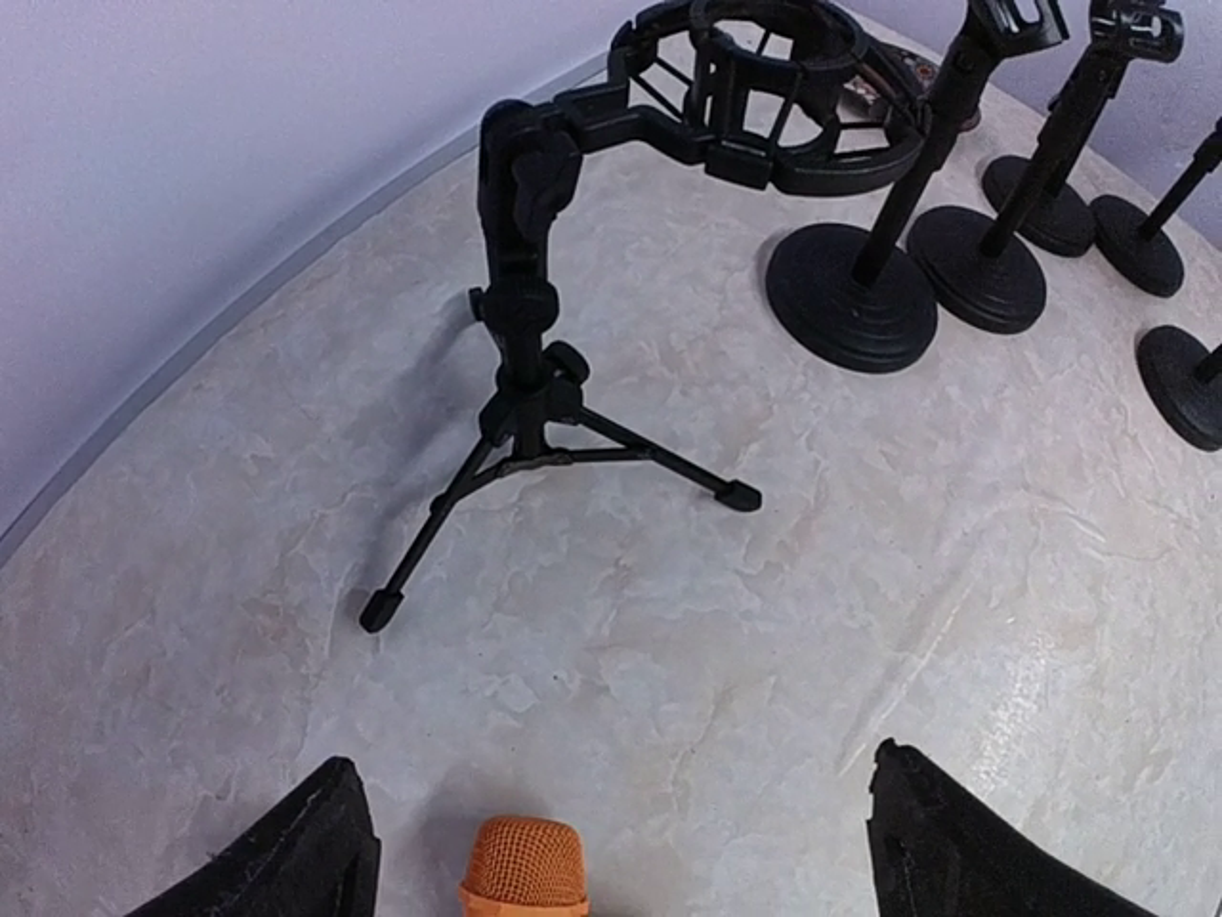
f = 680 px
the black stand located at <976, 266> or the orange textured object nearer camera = The orange textured object
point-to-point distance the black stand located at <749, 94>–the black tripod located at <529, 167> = 6.4 cm
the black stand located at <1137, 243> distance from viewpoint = 44.8 cm
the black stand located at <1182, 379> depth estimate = 37.8 cm
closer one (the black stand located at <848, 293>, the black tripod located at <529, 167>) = The black tripod
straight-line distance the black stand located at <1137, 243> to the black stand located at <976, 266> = 22.9 cm
